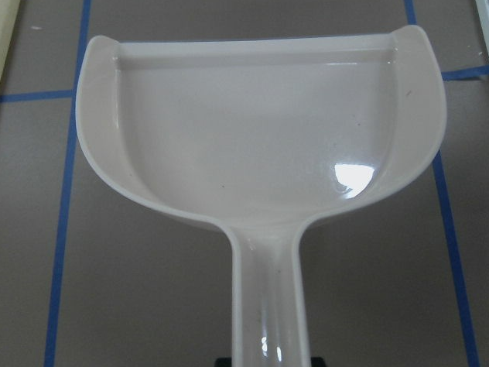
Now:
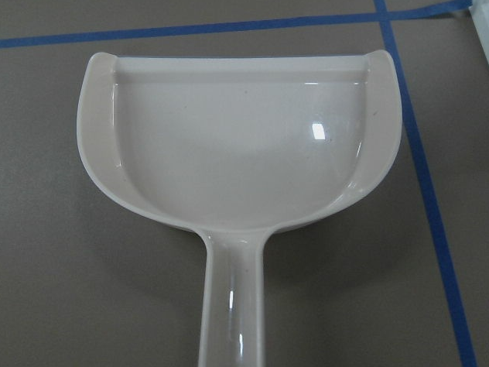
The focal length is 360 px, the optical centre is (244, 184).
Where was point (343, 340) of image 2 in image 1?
[380, 332]
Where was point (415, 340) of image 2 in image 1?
[432, 335]
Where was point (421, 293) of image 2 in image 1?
[439, 302]
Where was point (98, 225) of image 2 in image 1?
[203, 242]
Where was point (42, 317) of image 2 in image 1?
[167, 307]
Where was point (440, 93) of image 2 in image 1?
[464, 146]
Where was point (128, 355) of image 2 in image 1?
[229, 336]
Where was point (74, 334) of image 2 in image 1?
[191, 319]
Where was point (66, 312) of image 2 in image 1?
[184, 304]
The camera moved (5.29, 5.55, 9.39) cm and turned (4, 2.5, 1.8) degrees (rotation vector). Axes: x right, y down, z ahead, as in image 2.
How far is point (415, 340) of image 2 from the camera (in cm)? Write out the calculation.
In image 1: (432, 335)
Lens distortion: small
Without the rotation = (432, 335) rotated by (-4, -2.5, -1.8) degrees = (423, 356)
Parallax in y = 356 - 340 = 16 px
Pixels from centre = 356 - 184 = 172 px
Depth = (focal length × move down - pixels from centre × move ahead) / parallax = (360 × 5.55 - 172 × 9.39) / 16 = (1998 - 1615.08) / 16 = 382.92 / 16 = 23.9 cm
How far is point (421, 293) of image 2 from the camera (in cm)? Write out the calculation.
In image 1: (439, 302)
Lens distortion: small
Without the rotation = (439, 302) rotated by (-4, -2.5, -1.8) degrees = (428, 321)
Parallax in y = 321 - 293 = 28 px
Pixels from centre = 321 - 184 = 137 px
Depth = (focal length × move down - pixels from centre × move ahead) / parallax = (360 × 5.55 - 137 × 9.39) / 28 = (1998 - 1286.43) / 28 = 711.57 / 28 = 25.4 cm
